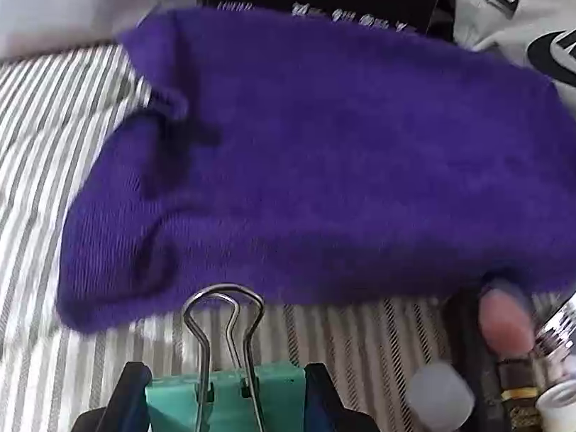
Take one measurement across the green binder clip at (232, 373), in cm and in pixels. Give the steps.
Actual size ≈ 3.8 cm
Endpoints: (150, 382), (298, 366)
Size in pixels = sqrt((298 - 150)^2 + (382 - 366)^2) = 149 px
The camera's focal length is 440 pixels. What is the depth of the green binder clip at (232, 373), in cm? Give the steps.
Depth = focal length * actual size / size in pixels = 440 * 3.8 / 149 = 11.2 cm
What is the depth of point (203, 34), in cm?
27.5
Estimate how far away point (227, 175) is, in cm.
22.1
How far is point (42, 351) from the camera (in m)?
0.168
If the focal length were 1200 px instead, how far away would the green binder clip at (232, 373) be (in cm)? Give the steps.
Depth = focal length * actual size / size in pixels = 1200 * 3.8 / 149 = 30.6 cm
